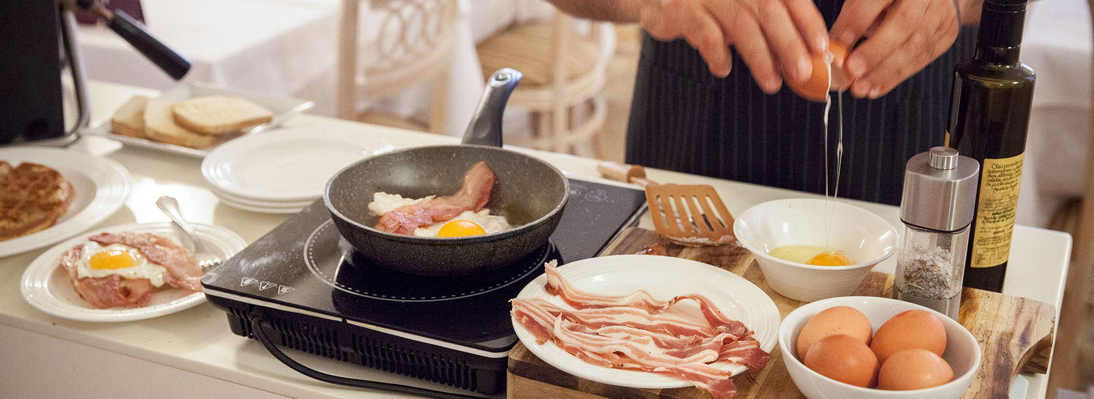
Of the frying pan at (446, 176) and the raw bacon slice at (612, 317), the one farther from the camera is the frying pan.
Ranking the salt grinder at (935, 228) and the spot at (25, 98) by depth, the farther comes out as the spot at (25, 98).
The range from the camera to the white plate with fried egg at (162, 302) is one thousand two hundred eight millimetres.
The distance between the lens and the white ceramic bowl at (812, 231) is one thousand one hundred ninety-three millimetres.
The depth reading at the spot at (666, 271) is one thousand one hundred thirty-one millimetres.
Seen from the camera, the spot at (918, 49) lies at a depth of one thousand one hundred sixty-nine millimetres.
